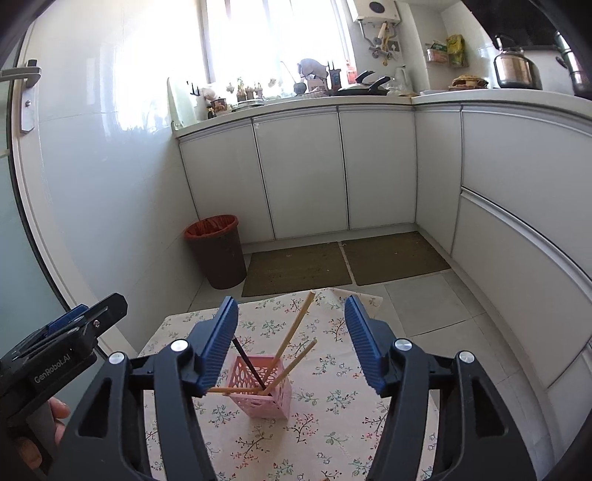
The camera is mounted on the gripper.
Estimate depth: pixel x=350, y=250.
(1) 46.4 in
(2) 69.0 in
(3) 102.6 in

(1) 46.4 in

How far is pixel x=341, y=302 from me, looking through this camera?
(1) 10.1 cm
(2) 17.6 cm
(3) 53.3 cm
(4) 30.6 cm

(3) 53.3 cm

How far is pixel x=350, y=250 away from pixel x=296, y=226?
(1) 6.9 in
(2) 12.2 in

(2) 12.2 in

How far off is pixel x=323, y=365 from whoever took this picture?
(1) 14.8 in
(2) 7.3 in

(1) 14.8 in

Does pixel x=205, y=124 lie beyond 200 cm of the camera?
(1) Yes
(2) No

(2) No

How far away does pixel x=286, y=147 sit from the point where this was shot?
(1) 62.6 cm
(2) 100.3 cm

(2) 100.3 cm

